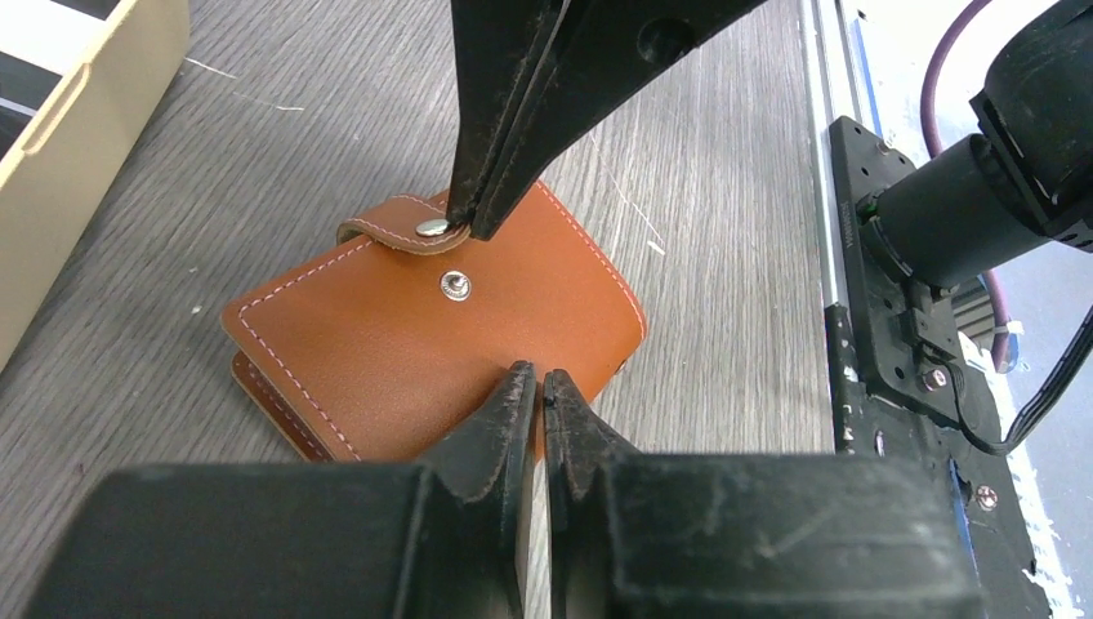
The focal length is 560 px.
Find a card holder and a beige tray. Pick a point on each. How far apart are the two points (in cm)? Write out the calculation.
Card holder: pixel (374, 357), depth ≈ 12.9 cm
Beige tray: pixel (62, 160), depth ≈ 11.1 cm
Gap in the image plane ≈ 7.0 cm
Depth gap = 12.9 − 11.1 = 1.8 cm
Distance = √(gap in the image plane² + depth gap²) = √(7.0² + 1.8²) = 7.2 cm
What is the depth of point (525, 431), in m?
0.106
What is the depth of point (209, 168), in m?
0.160
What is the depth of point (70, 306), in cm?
12.9
